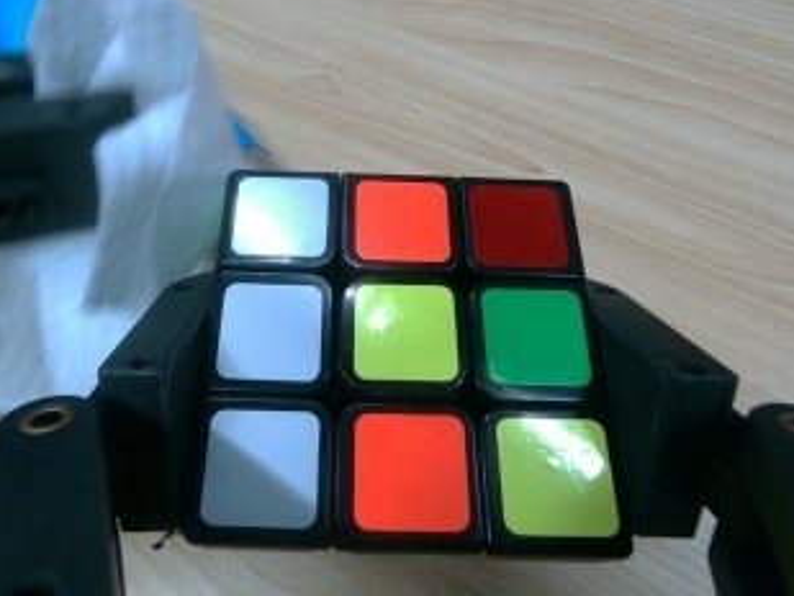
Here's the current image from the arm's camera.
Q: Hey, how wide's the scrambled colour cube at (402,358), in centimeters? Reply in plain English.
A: The estimated width of the scrambled colour cube at (402,358) is 4.9 cm.
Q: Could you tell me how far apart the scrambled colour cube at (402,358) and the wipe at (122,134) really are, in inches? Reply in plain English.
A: The straight-line distance between the scrambled colour cube at (402,358) and the wipe at (122,134) is 2.4 in.
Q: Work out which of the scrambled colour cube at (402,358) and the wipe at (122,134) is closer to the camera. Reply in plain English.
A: Comparing the scrambled colour cube at (402,358) with the wipe at (122,134), the nearer to the camera is the scrambled colour cube.
